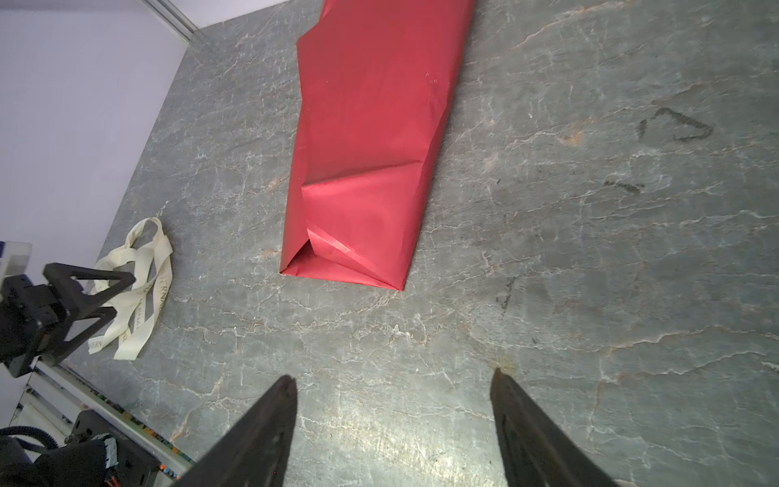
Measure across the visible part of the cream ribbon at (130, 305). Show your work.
Real size ≈ 22.7 cm
Edge pixels: (125, 359), (138, 223)
Size in the image = √((138 − 125)² + (359 − 223)²) = 137 px
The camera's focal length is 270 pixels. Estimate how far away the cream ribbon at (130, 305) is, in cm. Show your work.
Depth = focal length × real size ÷ size in the image = 270 × 22.7 ÷ 137 = 44.7 cm
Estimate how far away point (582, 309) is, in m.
0.23
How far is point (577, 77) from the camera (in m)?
0.28
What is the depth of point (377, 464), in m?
0.25
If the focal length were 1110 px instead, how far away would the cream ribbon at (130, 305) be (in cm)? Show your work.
Depth = focal length × real size ÷ size in the image = 1110 × 22.7 ÷ 137 = 183.9 cm
